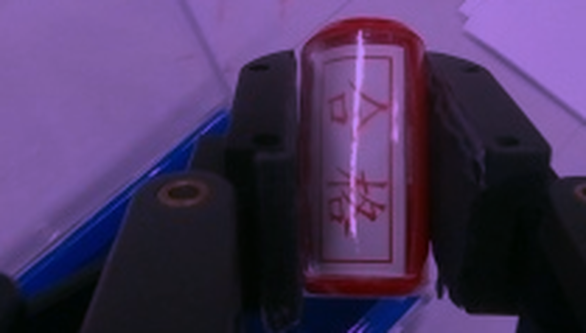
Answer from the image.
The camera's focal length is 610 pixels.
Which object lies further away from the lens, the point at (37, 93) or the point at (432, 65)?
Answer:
the point at (37, 93)
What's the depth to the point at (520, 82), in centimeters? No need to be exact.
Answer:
21 centimetres
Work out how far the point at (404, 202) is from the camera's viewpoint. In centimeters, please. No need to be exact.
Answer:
10 centimetres
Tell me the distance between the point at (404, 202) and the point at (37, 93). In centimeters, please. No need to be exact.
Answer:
16 centimetres
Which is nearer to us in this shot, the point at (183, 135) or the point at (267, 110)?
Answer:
the point at (267, 110)
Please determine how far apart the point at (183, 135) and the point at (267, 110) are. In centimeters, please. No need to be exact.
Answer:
12 centimetres
